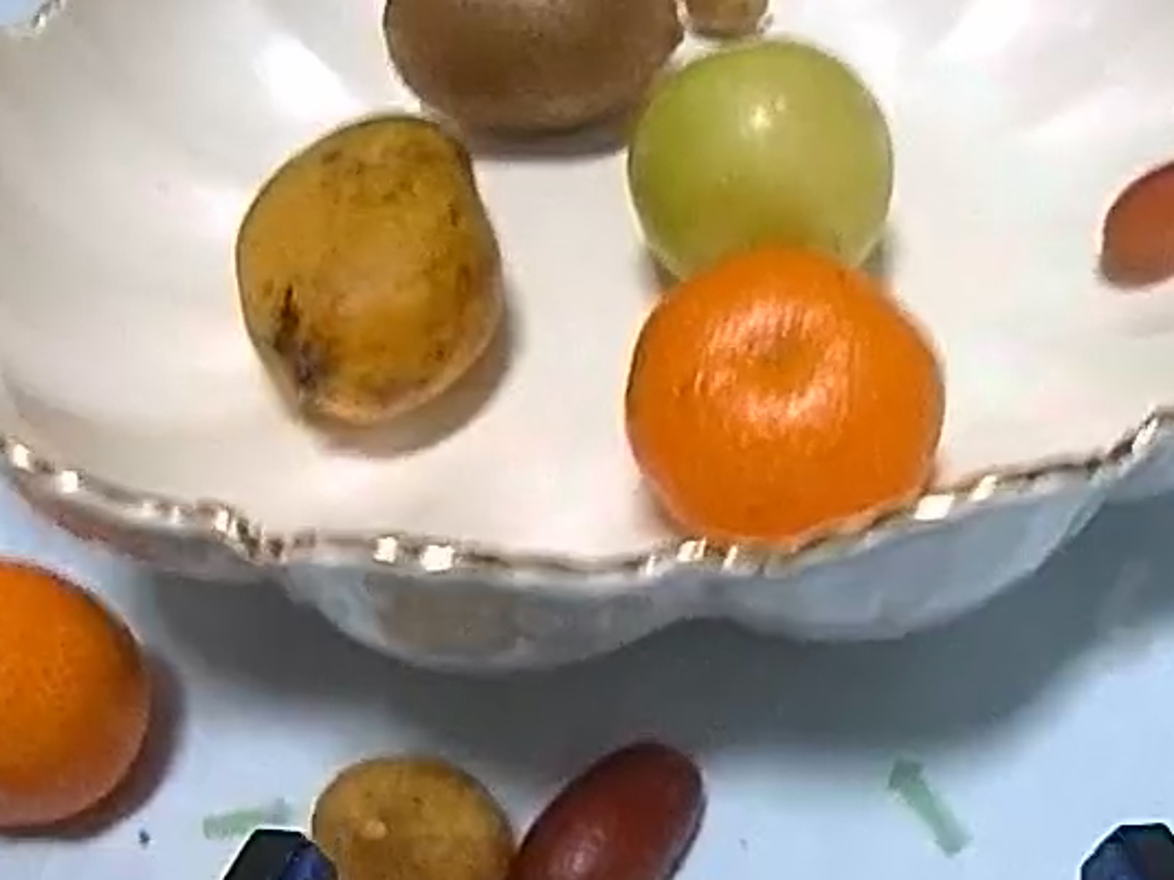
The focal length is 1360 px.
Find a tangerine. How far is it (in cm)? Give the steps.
Pixel: (777, 390)
Edges: (627, 393), (942, 393)
Apparent span = 942 − 627 = 315 px
Physical span ≈ 4.5 cm
Distance = focal length × physical span / apparent span = 1360 × 4.5 / 315 = 19.4 cm
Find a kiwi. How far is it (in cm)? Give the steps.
Pixel: (533, 23)
Edges: (383, 18), (680, 18)
Apparent span = 680 − 383 = 297 px
Physical span ≈ 6.2 cm
Distance = focal length × physical span / apparent span = 1360 × 6.2 / 297 = 28.4 cm
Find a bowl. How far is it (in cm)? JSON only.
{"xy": [1058, 3], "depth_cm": 29.3}
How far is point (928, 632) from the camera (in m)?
0.21
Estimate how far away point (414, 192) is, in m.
0.23
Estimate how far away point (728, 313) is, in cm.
19.4
